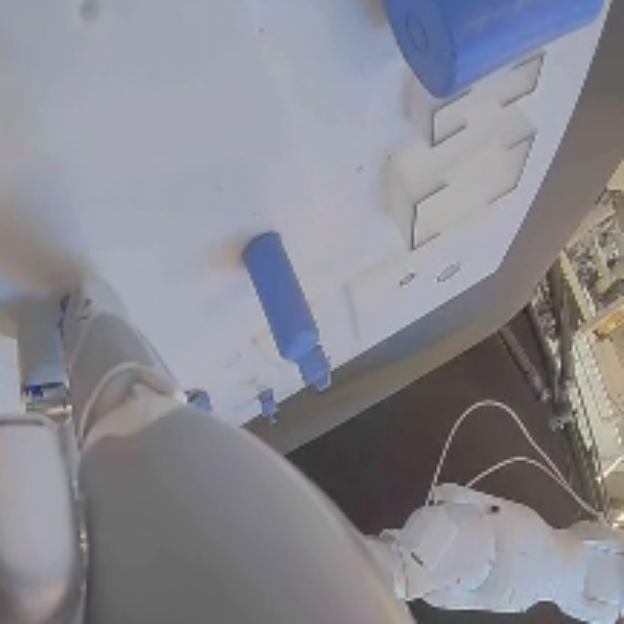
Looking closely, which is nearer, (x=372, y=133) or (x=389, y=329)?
(x=372, y=133)

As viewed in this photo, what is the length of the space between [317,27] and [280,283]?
0.072 m

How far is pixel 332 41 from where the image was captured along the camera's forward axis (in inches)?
4.49

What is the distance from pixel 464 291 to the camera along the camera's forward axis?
1.403 ft

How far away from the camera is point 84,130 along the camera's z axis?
3.48 inches

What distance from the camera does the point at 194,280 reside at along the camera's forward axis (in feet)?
0.543

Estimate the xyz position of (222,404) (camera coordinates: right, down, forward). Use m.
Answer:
(-0.076, 0.062, 0.324)

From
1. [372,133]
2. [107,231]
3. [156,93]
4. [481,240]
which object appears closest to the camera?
[156,93]

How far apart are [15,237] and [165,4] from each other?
6.9cm

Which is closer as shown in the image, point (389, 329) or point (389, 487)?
point (389, 329)

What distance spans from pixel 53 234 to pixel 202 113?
5.4 centimetres

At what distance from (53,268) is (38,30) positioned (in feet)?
0.225

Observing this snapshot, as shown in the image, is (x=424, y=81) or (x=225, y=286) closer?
(x=424, y=81)

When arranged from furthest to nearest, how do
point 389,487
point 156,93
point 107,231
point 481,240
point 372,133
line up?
point 389,487 → point 481,240 → point 372,133 → point 107,231 → point 156,93

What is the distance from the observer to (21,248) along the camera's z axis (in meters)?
0.099

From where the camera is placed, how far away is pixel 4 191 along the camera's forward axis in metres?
0.083

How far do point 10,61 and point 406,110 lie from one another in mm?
135

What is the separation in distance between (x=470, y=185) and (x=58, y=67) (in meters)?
0.173

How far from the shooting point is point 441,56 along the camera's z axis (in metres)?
0.103

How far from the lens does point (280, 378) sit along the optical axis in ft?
1.149

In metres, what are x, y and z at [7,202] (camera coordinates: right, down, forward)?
(-0.080, -0.030, 0.086)

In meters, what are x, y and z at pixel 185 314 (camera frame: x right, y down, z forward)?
(-0.061, 0.000, 0.183)

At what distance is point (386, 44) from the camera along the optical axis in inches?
4.89
